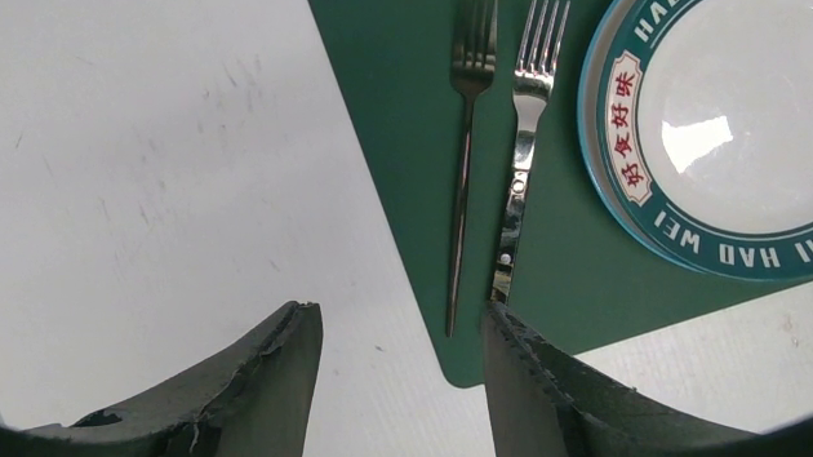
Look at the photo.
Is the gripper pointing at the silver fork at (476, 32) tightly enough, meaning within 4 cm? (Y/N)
N.
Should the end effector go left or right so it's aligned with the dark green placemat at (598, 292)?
Right.
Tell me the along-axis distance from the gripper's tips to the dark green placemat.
Approximately 12.9 cm.
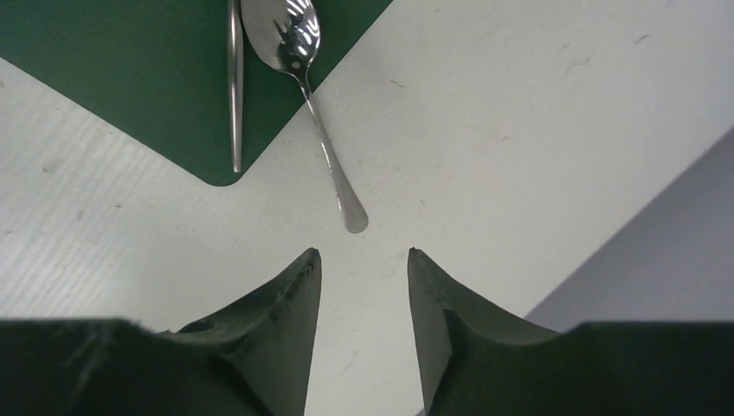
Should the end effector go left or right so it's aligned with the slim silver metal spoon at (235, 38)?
Left.
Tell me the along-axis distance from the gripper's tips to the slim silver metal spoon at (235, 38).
Approximately 10.7 cm.
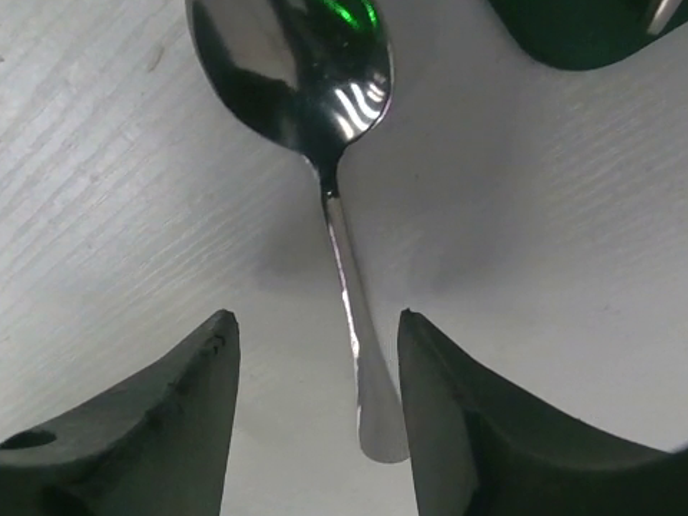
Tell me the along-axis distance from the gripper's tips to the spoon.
Approximately 1.3 cm.
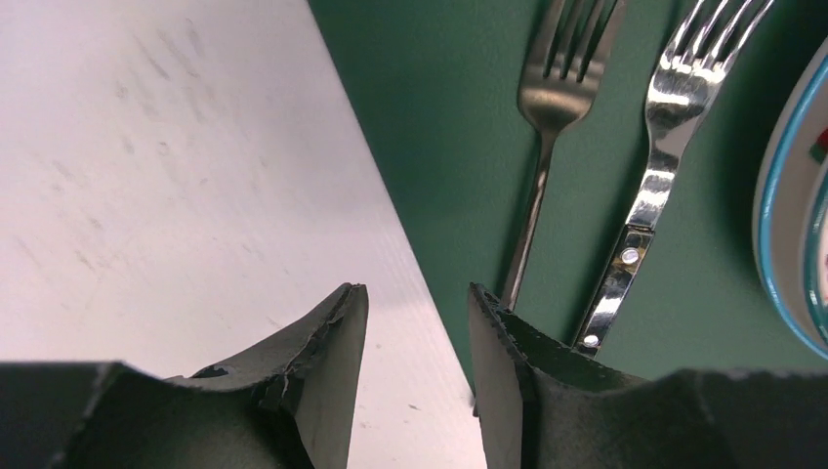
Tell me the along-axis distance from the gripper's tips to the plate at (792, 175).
Approximately 2.2 cm.
